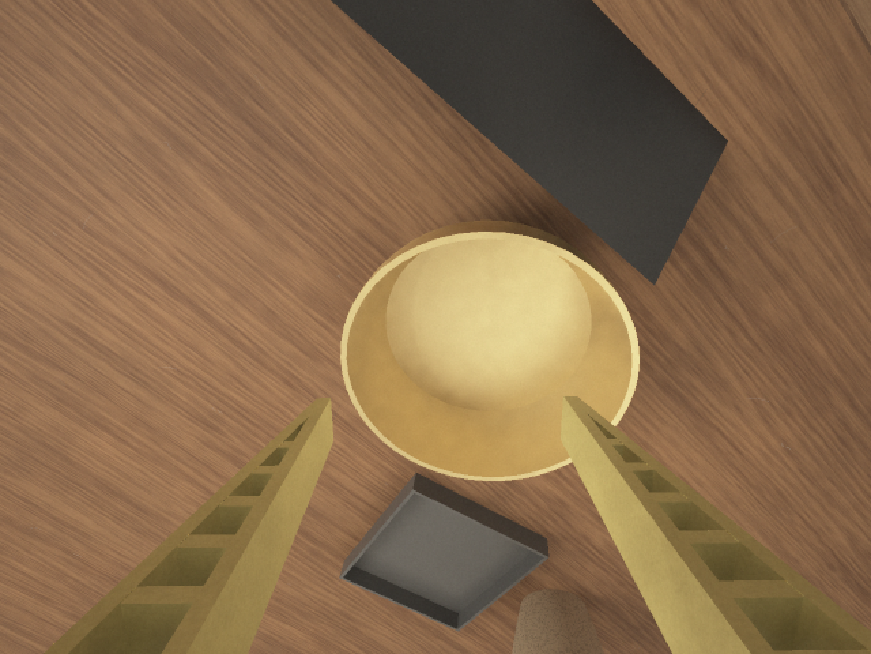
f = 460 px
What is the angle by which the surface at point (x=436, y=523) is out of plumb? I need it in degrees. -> 90
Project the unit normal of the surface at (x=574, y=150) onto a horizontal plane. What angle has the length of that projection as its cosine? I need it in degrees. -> 48
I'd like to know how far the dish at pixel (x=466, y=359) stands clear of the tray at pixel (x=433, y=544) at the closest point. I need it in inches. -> 1.8
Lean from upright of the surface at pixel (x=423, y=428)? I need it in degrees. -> 12
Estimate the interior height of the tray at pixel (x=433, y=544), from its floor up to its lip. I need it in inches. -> 0.4
